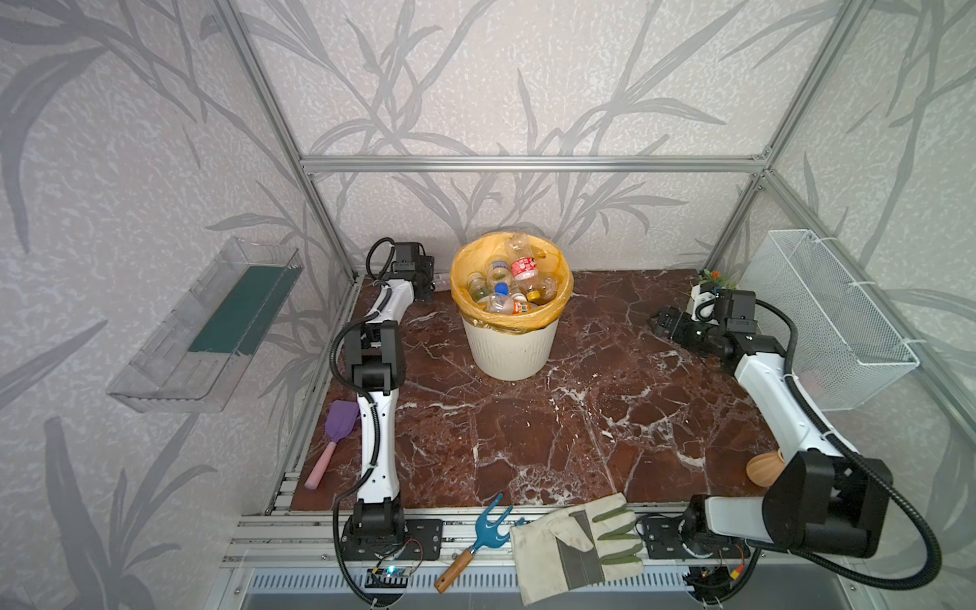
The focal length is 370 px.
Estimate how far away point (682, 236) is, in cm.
117.2
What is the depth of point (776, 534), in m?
0.448
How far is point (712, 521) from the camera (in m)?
0.630
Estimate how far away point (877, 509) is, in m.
0.409
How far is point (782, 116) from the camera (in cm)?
88.5
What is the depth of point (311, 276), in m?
1.058
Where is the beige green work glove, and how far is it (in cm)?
(599, 540), 74.1 cm
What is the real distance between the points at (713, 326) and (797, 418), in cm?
25.7
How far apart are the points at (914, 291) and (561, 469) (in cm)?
72.5
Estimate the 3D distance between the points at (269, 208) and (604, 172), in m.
0.841
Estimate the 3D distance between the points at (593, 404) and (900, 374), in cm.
56.0
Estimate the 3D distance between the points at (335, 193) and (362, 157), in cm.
15.1
